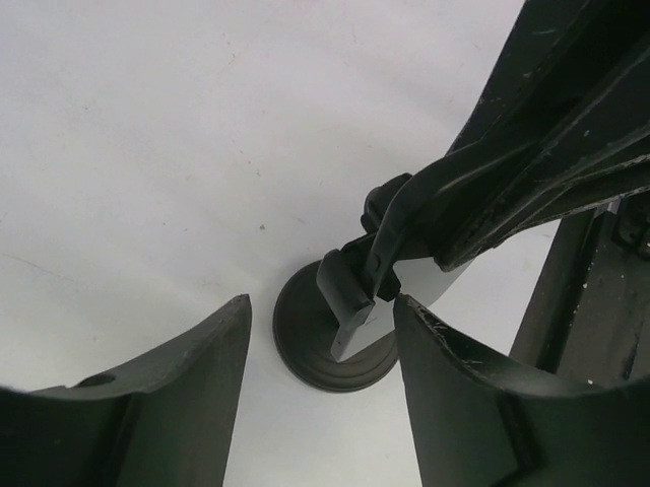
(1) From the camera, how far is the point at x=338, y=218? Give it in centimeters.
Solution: 37.5 centimeters.
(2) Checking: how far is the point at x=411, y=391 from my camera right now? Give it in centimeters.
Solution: 11.9 centimeters.
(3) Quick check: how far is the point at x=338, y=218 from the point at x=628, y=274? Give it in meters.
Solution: 0.290 meters.
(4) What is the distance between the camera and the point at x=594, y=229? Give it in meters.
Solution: 0.404 meters.
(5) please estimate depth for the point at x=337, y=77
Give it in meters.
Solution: 0.438 meters.
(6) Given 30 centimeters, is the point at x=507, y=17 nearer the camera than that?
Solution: No.
